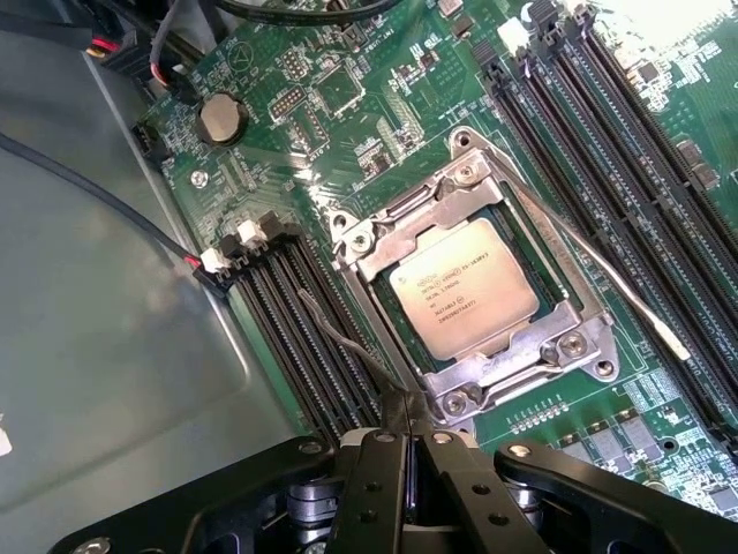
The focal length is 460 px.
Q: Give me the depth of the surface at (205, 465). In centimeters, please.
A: 14.8 cm
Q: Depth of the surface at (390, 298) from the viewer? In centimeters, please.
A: 17.4 cm
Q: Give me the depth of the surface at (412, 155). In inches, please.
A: 6.8 in
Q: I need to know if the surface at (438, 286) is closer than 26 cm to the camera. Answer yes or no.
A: yes
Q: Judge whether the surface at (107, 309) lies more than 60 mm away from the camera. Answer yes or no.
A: yes
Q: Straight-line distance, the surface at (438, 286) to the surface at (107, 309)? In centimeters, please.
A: 11.2 cm
